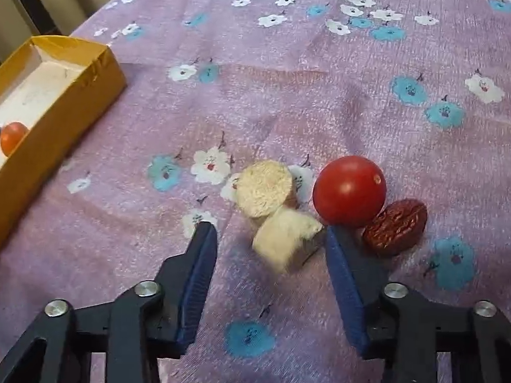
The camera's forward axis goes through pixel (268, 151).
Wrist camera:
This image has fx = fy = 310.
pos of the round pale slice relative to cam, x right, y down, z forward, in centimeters [-0.1, 1.8, 13.7]
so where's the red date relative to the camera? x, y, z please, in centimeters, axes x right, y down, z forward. [5.0, 3.1, 11.3]
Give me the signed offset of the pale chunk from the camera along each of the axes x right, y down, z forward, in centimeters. [0.8, 3.4, 11.3]
